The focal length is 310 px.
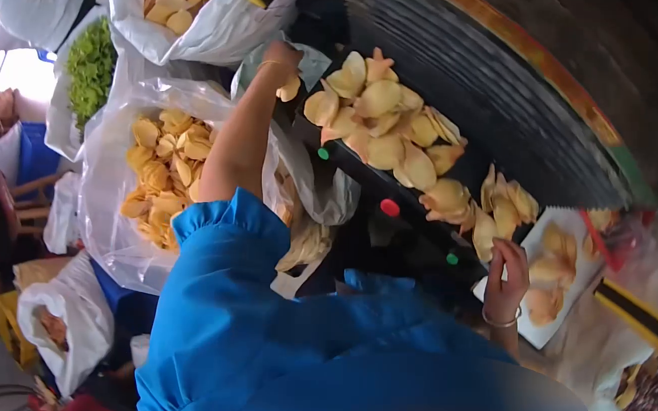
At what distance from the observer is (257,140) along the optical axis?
409 millimetres

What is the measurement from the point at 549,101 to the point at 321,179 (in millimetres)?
631

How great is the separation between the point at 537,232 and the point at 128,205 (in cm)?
102.7

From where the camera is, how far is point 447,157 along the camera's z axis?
53.0 centimetres

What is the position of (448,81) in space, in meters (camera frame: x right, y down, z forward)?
(0.180, -0.182, 0.410)

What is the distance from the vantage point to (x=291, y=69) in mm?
516

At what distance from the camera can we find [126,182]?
2.583 feet

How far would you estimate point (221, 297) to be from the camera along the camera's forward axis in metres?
0.182

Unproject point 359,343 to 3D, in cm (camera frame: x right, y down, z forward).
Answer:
(2.3, 9.5, 19.9)

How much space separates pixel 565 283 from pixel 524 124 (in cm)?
40.6

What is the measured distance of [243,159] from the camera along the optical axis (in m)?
0.374

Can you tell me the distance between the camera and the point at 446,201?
1.705 ft

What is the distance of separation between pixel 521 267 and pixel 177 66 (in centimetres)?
103.4

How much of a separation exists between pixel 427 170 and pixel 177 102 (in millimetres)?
521

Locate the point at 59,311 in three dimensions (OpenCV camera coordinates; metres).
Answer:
(-1.133, 0.469, 0.890)

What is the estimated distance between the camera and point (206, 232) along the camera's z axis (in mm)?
256

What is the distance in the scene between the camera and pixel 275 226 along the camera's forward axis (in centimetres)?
29.8

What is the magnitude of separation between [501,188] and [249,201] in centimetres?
46.4
